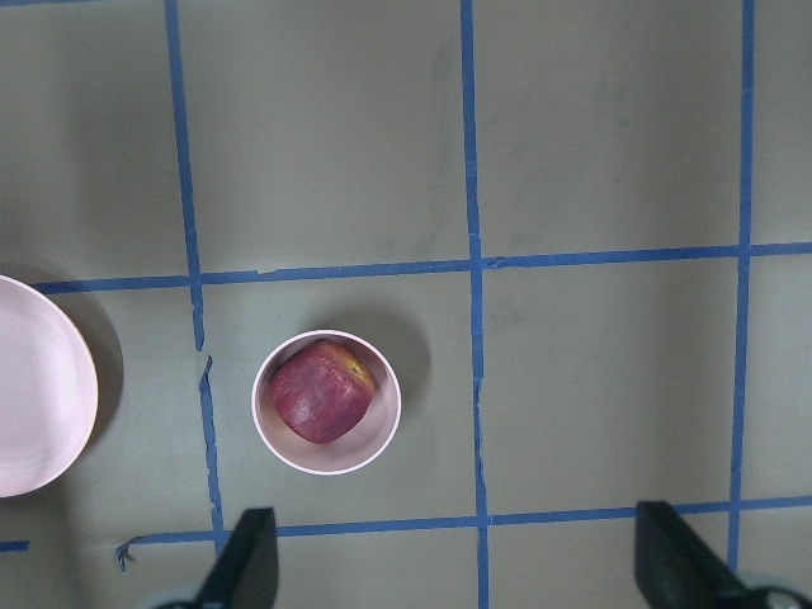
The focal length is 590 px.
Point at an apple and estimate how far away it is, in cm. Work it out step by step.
Position in the image: (322, 390)
Edges: (288, 425), (356, 357)
Apparent size = √((356 - 288)² + (425 - 357)²) = 96 px
Real size ≈ 7.9 cm
Depth = focal length · real size / apparent size = 590 · 7.9 / 96 = 48.6 cm
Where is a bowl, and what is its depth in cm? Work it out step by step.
Position in the image: (359, 447)
Edges: (251, 402), (400, 402)
Apparent size = 400 - 251 = 149 px
Real size ≈ 12.3 cm
Depth = focal length · real size / apparent size = 590 · 12.3 / 149 = 48.7 cm
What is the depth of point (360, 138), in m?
0.494
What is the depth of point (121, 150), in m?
0.489
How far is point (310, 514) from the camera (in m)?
0.544
